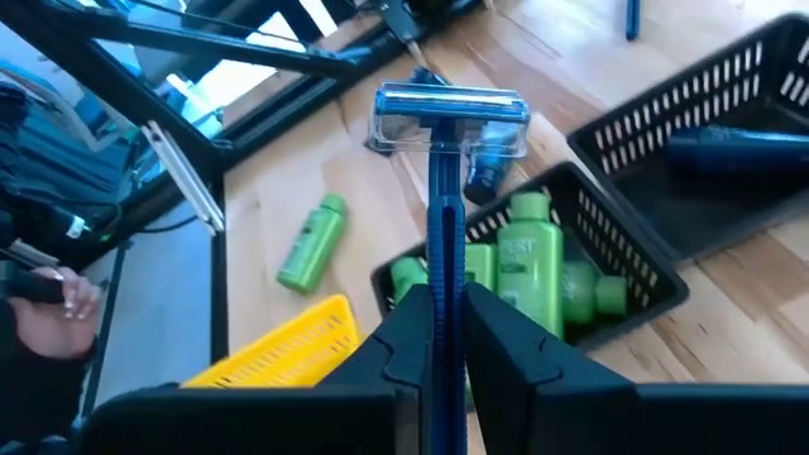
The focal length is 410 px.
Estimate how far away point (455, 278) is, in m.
0.101
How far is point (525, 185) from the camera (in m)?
0.268
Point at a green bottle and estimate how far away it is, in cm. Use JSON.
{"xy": [298, 276], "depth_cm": 36.0}
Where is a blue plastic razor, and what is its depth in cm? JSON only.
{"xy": [431, 118], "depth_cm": 9.9}
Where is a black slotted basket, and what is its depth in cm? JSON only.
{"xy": [742, 89], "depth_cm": 27.6}
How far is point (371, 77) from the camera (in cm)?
52.1
